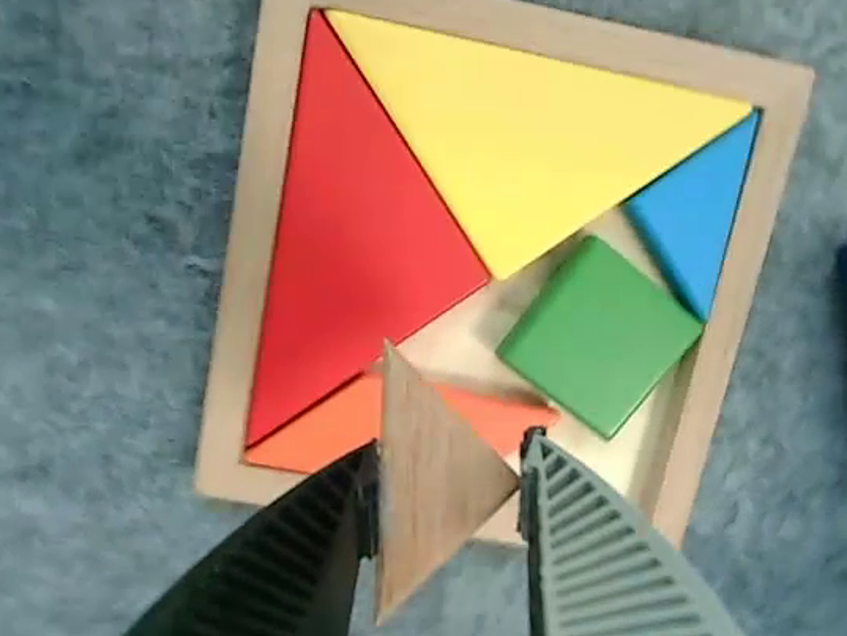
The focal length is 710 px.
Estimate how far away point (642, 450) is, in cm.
18.1
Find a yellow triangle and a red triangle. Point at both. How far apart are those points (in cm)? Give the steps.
Yellow triangle: at (530, 133), depth ≈ 15.6 cm
Red triangle: at (349, 243), depth ≈ 15.7 cm
Difference across the image ≈ 4.6 cm
Depth difference = 15.7 - 15.6 = 0.1 cm
Total distance = sqrt(difference across the image^2 + depth difference^2) = sqrt(4.6^2 + 0.1^2) = 4.6 cm
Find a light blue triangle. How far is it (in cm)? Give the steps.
Location: (699, 212)
Opposite edges: (639, 192), (733, 217)
Apparent span = sqrt((733 - 639)^2 + (217 - 192)^2) = 97 px
Physical span ≈ 2.3 cm
Distance = focal length * physical span / apparent span = 710 * 2.3 / 97 = 16.8 cm
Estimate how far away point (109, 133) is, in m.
0.159
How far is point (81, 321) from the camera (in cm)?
16.6
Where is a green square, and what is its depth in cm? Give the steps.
Location: (600, 335)
Opposite edges: (551, 402), (647, 278)
Apparent span = sqrt((647 - 551)^2 + (402 - 278)^2) = 157 px
Physical span ≈ 3.6 cm
Distance = focal length * physical span / apparent span = 710 * 3.6 / 157 = 16.3 cm
